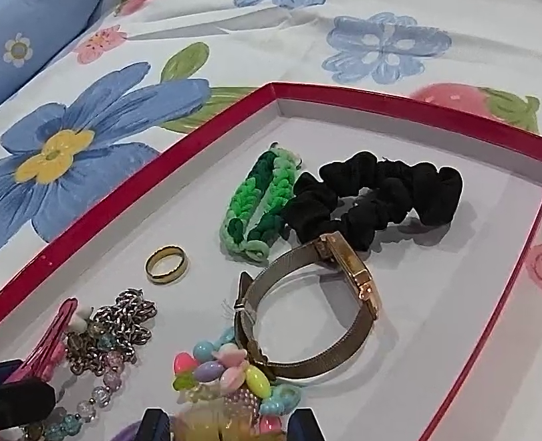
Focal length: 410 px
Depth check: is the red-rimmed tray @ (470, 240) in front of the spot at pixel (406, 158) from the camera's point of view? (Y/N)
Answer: Y
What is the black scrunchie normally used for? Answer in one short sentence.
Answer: It is used to tie back hair.
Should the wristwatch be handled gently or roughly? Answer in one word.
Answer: Gently
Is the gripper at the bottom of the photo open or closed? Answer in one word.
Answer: Open
